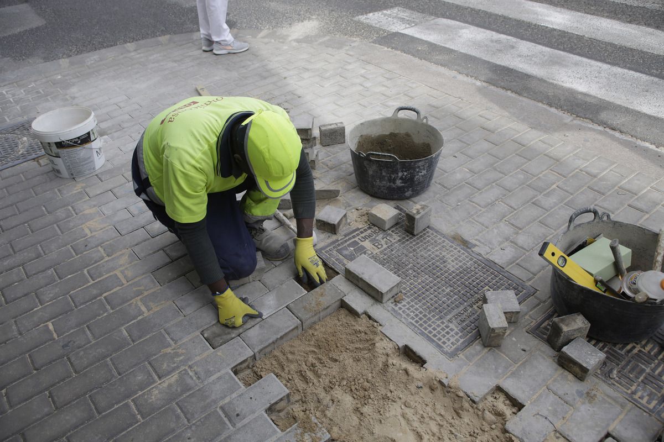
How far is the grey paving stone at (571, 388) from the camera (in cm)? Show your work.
Edges: (555, 377), (584, 397)
True size ≈ 21.7 cm
Apparent size = √((584 - 555)² + (397 - 377)²) = 35 px
Focal length ≈ 470 px
Depth = focal length · true size / apparent size = 470 · 21.7 / 35 = 291.4 cm
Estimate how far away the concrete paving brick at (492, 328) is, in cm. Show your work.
Edges: (492, 303), (492, 347)
True size ≈ 29.2 cm
Apparent size = 347 - 303 = 44 px
Depth = focal length · true size / apparent size = 470 · 29.2 / 44 = 311.9 cm
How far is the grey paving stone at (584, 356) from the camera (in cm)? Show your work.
Edges: (563, 346), (596, 370)
True size ≈ 25.4 cm
Apparent size = √((596 - 563)² + (370 - 346)²) = 41 px
Depth = focal length · true size / apparent size = 470 · 25.4 / 41 = 291.2 cm
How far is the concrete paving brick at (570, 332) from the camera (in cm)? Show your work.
Edges: (546, 340), (587, 320)
True size ≈ 29.4 cm
Apparent size = √((587 - 546)² + (340 - 320)²) = 46 px
Depth = focal length · true size / apparent size = 470 · 29.4 / 46 = 300.4 cm
